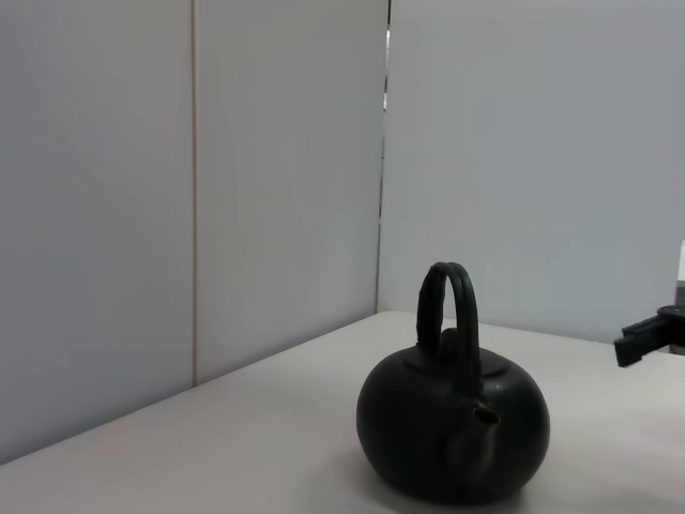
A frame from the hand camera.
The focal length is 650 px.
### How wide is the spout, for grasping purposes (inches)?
1.0 inches.

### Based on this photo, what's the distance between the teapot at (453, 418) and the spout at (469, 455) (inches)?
1.0 inches.

